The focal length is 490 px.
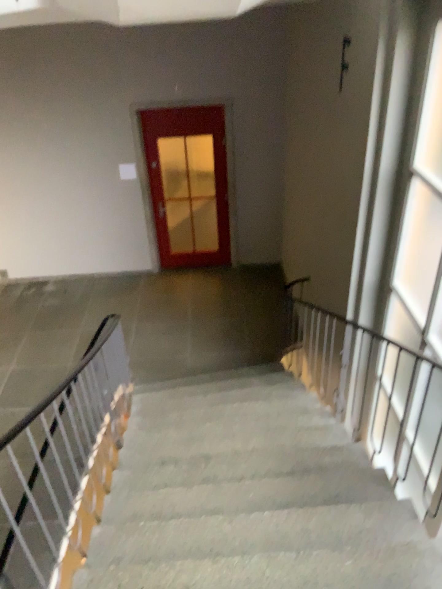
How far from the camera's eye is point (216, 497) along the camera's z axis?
2693mm

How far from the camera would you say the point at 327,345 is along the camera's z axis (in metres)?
4.37

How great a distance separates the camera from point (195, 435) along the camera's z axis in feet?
11.9

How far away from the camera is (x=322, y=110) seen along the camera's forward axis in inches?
157

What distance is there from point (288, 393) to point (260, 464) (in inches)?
56.6

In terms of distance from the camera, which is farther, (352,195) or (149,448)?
(352,195)

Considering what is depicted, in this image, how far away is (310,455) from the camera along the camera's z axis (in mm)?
3117

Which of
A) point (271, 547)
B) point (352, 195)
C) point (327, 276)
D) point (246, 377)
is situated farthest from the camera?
point (246, 377)

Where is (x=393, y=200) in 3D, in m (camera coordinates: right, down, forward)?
(1.18, -0.60, 3.36)

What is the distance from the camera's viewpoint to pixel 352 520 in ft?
7.89

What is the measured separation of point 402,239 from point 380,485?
1.66 meters

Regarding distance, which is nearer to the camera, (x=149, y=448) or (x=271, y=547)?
(x=271, y=547)

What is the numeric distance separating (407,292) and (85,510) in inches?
103

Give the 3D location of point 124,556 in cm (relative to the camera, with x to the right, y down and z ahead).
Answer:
(-42, 117, 214)

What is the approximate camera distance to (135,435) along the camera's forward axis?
3689mm

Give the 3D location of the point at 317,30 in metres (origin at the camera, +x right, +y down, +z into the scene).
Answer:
(0.79, -2.10, 4.00)

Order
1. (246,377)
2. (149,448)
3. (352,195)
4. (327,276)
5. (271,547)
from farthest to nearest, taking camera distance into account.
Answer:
1. (246,377)
2. (327,276)
3. (352,195)
4. (149,448)
5. (271,547)

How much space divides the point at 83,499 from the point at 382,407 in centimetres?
180

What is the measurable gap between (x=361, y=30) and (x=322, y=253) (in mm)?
1829

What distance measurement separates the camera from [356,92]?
12.1 ft

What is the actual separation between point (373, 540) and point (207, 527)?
77cm

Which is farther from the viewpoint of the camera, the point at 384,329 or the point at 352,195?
the point at 352,195

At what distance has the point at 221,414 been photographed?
13.1ft
